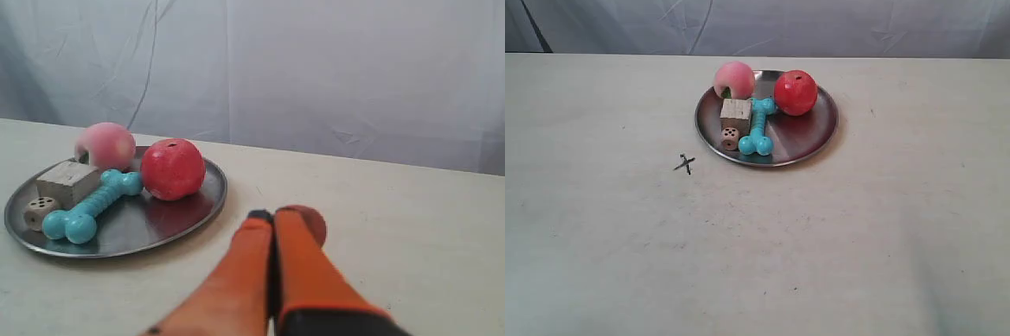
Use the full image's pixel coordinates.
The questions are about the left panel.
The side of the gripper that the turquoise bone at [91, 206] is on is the left.
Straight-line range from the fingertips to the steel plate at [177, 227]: 16.0 inches.
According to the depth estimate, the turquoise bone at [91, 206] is 19.4 inches from the camera.
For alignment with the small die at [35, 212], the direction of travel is left.
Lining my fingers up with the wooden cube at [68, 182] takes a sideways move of 9.2 inches left.
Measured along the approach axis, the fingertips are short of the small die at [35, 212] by 12.3 inches.
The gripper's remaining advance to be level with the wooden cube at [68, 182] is 13.5 inches.
